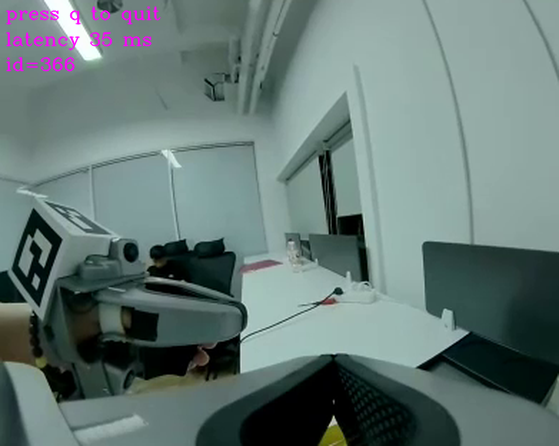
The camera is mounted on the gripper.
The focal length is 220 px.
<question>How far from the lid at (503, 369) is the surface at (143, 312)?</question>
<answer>47.8 cm.</answer>
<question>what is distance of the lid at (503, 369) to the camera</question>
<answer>17.7 cm.</answer>
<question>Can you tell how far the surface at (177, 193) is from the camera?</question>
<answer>305.9 cm.</answer>
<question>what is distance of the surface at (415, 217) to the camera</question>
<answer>70.2 cm.</answer>
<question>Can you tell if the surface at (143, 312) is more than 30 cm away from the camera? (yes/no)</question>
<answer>No.</answer>
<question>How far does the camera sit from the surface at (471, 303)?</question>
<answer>37.5 cm.</answer>
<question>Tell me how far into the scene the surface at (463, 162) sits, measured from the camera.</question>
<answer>47.9 cm.</answer>
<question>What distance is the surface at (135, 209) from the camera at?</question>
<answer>292.6 cm.</answer>
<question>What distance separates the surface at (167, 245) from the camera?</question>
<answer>261.2 cm.</answer>
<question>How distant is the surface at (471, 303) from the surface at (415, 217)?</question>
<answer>39.8 cm.</answer>
